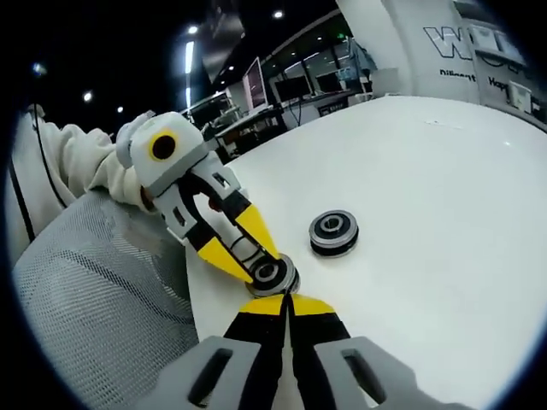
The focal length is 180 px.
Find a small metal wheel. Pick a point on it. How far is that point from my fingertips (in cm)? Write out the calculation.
Where the fingertips would meet: pixel (286, 293), depth: about 12.5 cm
Small metal wheel: pixel (335, 230), depth: about 14.1 cm
Forward = object depth - fingertip depth = 14.1 - 12.5 = 1.6 cm
Right of the fingertips: about 4.0 cm
Down from the fingertips: about -4.6 cm
Distance = sqrt(forward^2 + right^2 + down^2) = sqrt(1.6^2 + 4.0^2 + (-4.6)^2) = 6.3 cm
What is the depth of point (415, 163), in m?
0.199
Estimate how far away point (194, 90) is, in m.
3.559
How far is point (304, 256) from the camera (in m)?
0.159
